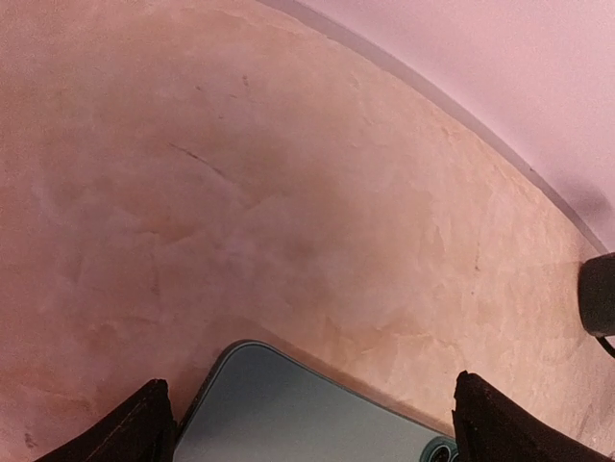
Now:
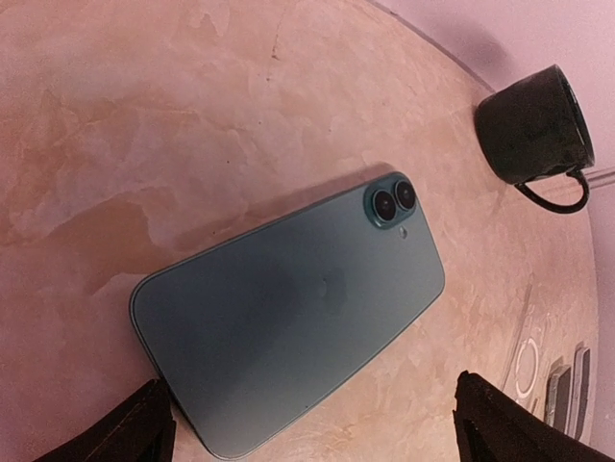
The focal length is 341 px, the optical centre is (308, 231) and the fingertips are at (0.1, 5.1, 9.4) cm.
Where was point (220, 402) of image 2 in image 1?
out of view
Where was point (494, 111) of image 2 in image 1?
[600, 279]
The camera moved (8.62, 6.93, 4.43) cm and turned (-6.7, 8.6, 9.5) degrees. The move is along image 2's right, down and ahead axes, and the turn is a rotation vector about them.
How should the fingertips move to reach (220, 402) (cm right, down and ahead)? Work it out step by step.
Same point in image 1: out of view, so can't triangulate
Depth ≈ 10.1 cm
Right of the camera ≈ -2.9 cm
Down from the camera ≈ 5.7 cm
Offset = (right, down, depth) - fingertips = (-2.9, 5.7, 10.1) - (0.1, 5.1, 9.4) = (-3.0, 0.6, 0.7) cm
Would the fingertips close on that exact spot? maybe
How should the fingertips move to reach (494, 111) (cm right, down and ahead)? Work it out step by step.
Same point in image 1: (600, 279)
Lens distortion: too large to triangulate
Depth ≈ 23.7 cm
Right of the camera ≈ 15.1 cm
Down from the camera ≈ -9.8 cm
Offset = (right, down, depth) - fingertips = (15.1, -9.8, 23.7) - (0.1, 5.1, 9.4) = (15.0, -14.9, 14.3) cm
Would the fingertips close on that exact spot? no
